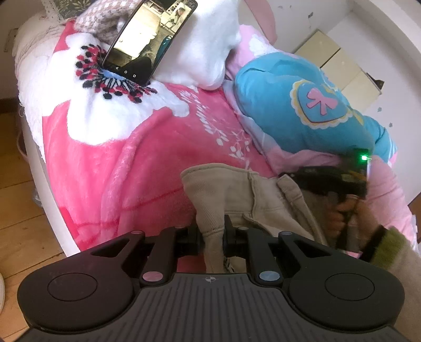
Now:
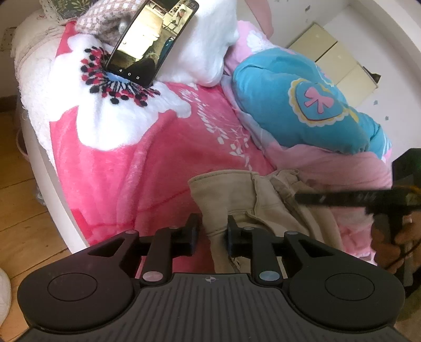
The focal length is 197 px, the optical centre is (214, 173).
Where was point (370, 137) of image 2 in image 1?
[376, 140]
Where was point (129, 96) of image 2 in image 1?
[123, 93]
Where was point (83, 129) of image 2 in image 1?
[73, 123]
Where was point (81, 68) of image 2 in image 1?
[77, 64]
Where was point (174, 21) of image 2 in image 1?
[172, 20]
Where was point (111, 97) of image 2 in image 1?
[104, 93]
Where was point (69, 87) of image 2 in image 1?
[63, 82]
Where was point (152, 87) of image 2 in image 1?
[149, 85]
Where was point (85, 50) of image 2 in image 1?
[81, 47]
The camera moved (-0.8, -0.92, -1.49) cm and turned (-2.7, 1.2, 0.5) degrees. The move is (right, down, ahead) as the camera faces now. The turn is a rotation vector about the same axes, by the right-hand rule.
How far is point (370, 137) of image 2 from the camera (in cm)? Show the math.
In image 1: (376, 140)
Lens distortion: too large to triangulate
Depth by eye ≈ 37.0 cm
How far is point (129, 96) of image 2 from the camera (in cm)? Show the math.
In image 1: (123, 93)
Lens distortion: too large to triangulate
Depth by eye ≈ 19.0 cm
